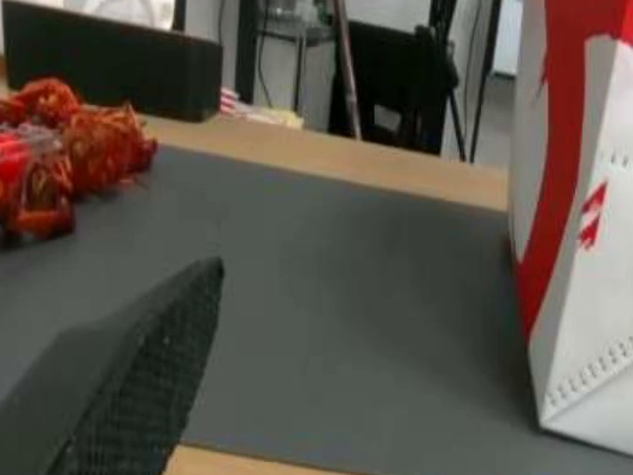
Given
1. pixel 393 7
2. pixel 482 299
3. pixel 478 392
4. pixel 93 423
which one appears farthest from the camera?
pixel 393 7

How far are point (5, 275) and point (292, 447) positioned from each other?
0.191 m

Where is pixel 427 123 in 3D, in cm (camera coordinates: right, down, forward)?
(45.0, -34.2, 234.6)

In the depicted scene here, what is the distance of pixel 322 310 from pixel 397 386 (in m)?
0.073

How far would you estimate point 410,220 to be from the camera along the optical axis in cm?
50.7

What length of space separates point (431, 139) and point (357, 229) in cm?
197.1

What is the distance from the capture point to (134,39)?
74.2 cm

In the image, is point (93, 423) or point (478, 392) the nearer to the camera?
point (93, 423)

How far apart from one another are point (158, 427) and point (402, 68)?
270.7cm

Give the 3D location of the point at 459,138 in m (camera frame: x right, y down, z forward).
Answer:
(0.620, -0.320, 2.487)

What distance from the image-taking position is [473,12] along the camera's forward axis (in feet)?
8.234

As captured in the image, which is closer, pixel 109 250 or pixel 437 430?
pixel 437 430

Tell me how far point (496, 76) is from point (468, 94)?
0.450ft

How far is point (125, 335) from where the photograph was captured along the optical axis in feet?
0.315

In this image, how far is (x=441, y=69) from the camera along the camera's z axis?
2199mm

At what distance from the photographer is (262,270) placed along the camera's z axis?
0.374 m

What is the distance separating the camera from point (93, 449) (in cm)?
8.2

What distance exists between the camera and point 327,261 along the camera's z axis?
39.7cm

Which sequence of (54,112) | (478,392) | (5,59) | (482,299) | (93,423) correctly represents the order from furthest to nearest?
(5,59), (54,112), (482,299), (478,392), (93,423)

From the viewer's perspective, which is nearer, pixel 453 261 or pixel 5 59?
pixel 453 261

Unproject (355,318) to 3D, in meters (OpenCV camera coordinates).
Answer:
(0.022, 0.034, 0.322)

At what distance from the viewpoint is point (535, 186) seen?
29.4 cm

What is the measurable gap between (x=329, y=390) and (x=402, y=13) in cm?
266.4
